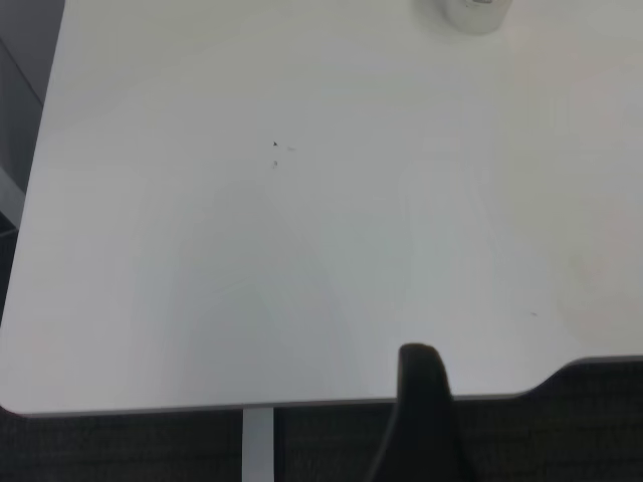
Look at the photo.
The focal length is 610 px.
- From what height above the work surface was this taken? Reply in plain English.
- The camera is at 458 millimetres.
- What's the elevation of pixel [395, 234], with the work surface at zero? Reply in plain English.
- Its height is 0 millimetres.
